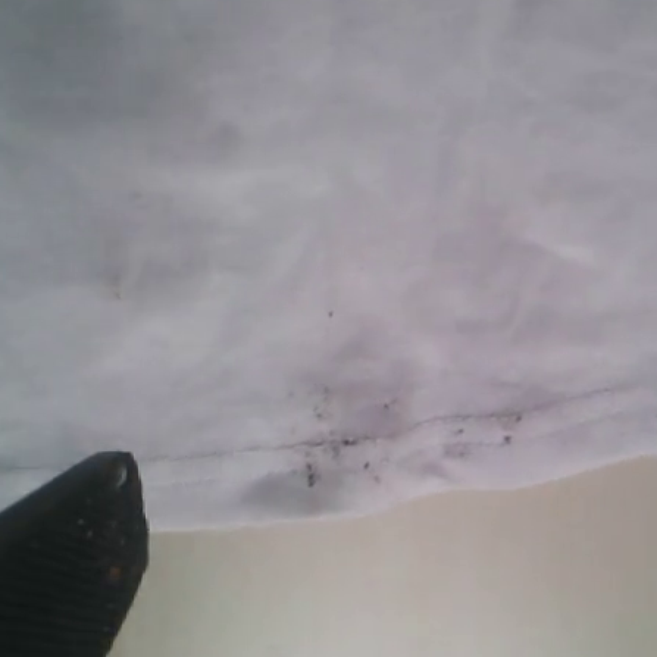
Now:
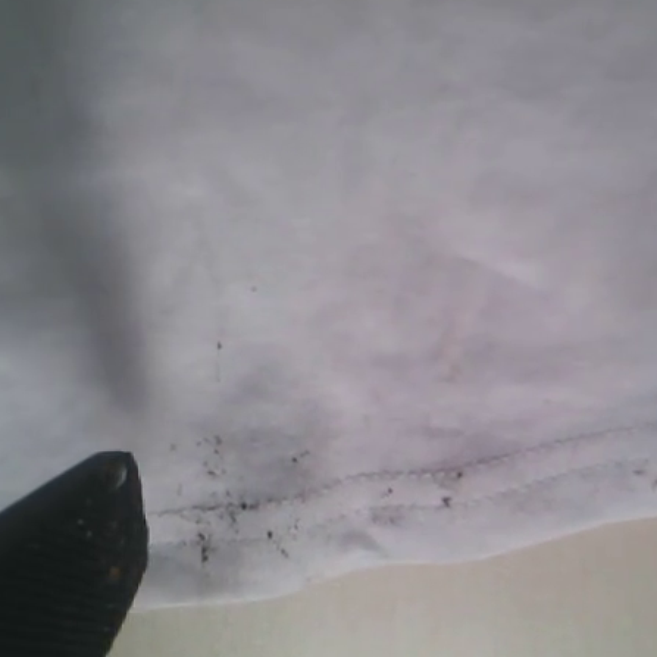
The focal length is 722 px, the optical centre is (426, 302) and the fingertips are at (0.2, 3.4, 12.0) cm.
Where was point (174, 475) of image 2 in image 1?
[289, 418]
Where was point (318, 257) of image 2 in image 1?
[412, 243]
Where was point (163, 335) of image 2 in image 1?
[286, 306]
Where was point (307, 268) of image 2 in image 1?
[403, 251]
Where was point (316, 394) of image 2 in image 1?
[405, 354]
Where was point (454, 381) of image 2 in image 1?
[517, 343]
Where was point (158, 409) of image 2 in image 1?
[279, 365]
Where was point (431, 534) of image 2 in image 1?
[493, 465]
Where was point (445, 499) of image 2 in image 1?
[506, 438]
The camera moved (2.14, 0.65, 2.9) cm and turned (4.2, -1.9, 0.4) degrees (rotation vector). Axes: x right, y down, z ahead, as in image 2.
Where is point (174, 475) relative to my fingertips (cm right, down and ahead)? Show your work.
Match in image 1: (289, 418)
Lens distortion: small
Without the rotation = (289, 418) rotated by (-4.2, 1.9, -0.4) degrees = (313, 473)
Parallax in x = 313 − 174 = 139 px
Pixels from centre = 313 − 426 = -113 px
Depth = (focal length × move right − pixels from centre × move ahead) ÷ parallax = (722 × 2.14 − (-113) × 2.9) ÷ 139 = (1545.08 − (-327.7)) ÷ 139 = 1872.78 ÷ 139 = 13.5 cm
Right of the camera = (x − centre x) × depth ÷ focal length = (174 − 426) × 13.5 ÷ 722 = -4.7 cm
Down from the camera = (y − centre y) × depth ÷ focal length = (475 − 302) × 13.5 ÷ 722 = 3.2 cm
Offset = (right, down, depth) − fingertips = (-4.7, 3.2, 13.5) − (0.2, 3.4, 12.0) = (-4.9, -0.2, 1.5) cm
Between the fingers? no
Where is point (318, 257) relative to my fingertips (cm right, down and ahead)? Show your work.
Match in image 1: (412, 243)
Lens distortion: small
Without the rotation = (412, 243) rotated by (-4.2, 1.9, -0.4) degrees = (436, 296)
Parallax in x = 436 − 318 = 118 px
Pixels from centre = 436 − 426 = 10 px
Depth = (focal length × move right − pixels from centre × move ahead) ÷ parallax = (722 × 2.14 − 10 × 2.9) ÷ 118 = (1545.08 − 29) ÷ 118 = 1516.08 ÷ 118 = 12.8 cm
Right of the camera = (x − centre x) × depth ÷ focal length = (318 − 426) × 12.8 ÷ 722 = -1.9 cm
Down from the camera = (y − centre y) × depth ÷ focal length = (257 − 302) × 12.8 ÷ 722 = -0.8 cm
Offset = (right, down, depth) − fingertips = (-1.9, -0.8, 12.8) − (0.2, 3.4, 12.0) = (-2.1, -4.2, 0.8) cm
Between the fingers? no
